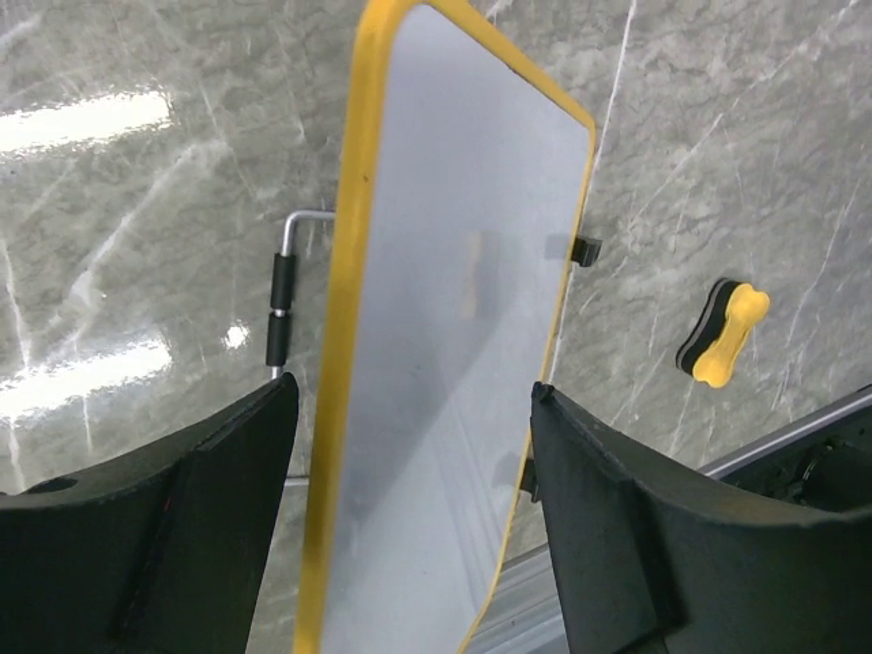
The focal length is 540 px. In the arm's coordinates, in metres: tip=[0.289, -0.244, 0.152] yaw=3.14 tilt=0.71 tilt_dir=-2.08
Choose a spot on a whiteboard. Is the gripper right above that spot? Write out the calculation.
Whiteboard: pixel (483, 162)
Where the gripper would land: (412, 393)
Error right in the image ≈ 0.026 m
Error up in the image ≈ 0.062 m
Image right, in the arm's axes = (cos(yaw), sin(yaw)) = (cos(3.14), sin(3.14)) = (-1.000, 0.002)
Image up, in the arm's axes = (-sin(yaw), cos(yaw)) = (-0.002, -1.000)
Move = error right × image right + error up × image up = 0.026 × (-1.000, 0.002) + 0.062 × (-0.002, -1.000) = (-0.026, -0.062) m
Goal = tip + move = (0.289, -0.244) + (-0.026, -0.062) = (0.263, -0.306) m
Length of the move = √((-0.026)² + (-0.062)²) = 0.067 m
Lined up (within 0.02 m)? 0.067 ≥ 0.02, so no
